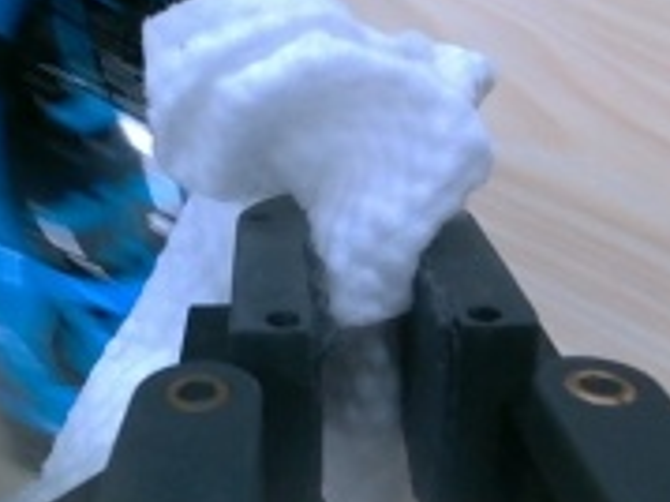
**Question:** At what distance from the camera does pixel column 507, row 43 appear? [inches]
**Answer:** 8.2 inches

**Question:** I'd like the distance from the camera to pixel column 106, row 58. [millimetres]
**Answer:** 171 millimetres

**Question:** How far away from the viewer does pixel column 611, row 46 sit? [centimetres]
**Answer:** 20.6 centimetres

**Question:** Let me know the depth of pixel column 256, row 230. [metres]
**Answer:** 0.077 metres

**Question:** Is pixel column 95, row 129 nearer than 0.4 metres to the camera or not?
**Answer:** yes

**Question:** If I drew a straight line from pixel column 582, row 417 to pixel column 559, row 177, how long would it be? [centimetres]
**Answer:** 13.1 centimetres

